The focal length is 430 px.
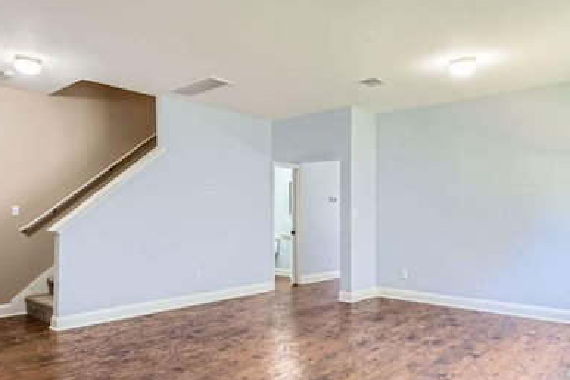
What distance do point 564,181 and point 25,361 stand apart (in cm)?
572

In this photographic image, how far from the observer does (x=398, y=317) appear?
5.12 meters

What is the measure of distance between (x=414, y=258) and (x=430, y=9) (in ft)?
12.2

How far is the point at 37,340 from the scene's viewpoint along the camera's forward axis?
3.99m

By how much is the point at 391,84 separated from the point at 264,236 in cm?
298

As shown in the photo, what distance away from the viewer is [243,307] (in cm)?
559

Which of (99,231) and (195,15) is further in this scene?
(99,231)

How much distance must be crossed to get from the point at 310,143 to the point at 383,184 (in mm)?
1247

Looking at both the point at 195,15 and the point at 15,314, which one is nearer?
the point at 195,15

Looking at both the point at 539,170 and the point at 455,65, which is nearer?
the point at 455,65

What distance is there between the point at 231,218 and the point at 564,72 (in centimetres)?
432

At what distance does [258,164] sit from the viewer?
6.76 metres

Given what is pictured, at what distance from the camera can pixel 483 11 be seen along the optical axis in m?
3.32

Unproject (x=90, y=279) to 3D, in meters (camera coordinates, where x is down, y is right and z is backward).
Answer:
(1.00, -2.17, -4.66)

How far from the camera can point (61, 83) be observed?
500cm

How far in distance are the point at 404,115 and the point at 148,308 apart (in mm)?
4374

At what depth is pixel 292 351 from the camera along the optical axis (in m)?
3.81

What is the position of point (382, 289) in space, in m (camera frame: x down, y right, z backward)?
(1.48, 1.42, -6.40)

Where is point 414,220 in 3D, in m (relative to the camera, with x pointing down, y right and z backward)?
(0.44, 1.81, -6.18)

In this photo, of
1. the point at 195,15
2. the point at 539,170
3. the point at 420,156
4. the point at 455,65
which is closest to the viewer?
the point at 195,15

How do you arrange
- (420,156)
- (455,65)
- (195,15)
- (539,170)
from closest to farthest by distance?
(195,15) < (455,65) < (539,170) < (420,156)

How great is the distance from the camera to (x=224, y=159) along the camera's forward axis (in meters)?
6.24

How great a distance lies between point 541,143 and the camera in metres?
5.22
